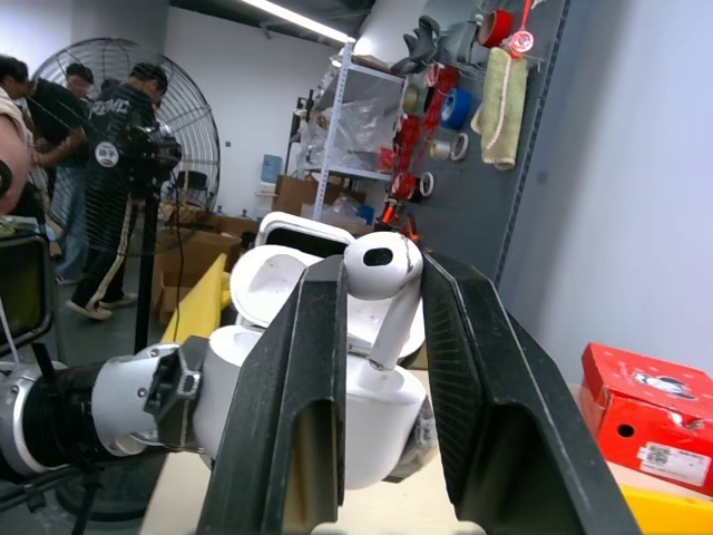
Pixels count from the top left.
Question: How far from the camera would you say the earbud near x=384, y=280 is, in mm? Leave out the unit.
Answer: 97

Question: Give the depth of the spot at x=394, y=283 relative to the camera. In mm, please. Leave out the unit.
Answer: 98

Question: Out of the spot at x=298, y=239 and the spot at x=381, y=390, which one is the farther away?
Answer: spot at x=298, y=239

